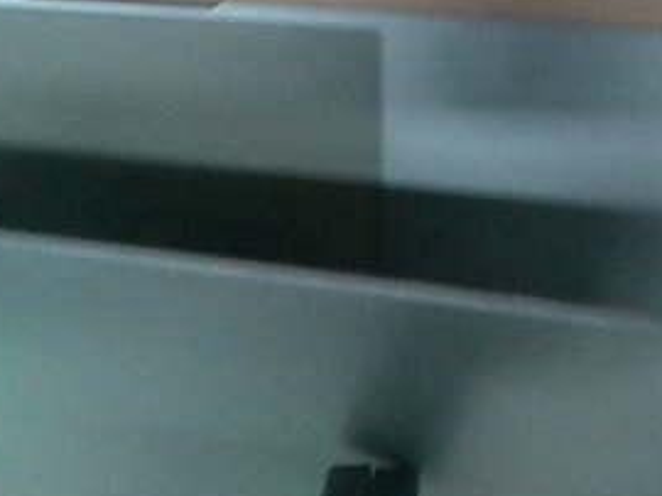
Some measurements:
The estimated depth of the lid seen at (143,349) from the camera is 16.4 cm.
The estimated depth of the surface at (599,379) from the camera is 13.9 cm.
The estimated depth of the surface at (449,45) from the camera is 21.2 cm.
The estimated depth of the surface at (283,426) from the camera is 16.5 cm.
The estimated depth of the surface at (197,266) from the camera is 15.2 cm.
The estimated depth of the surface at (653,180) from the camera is 20.4 cm.
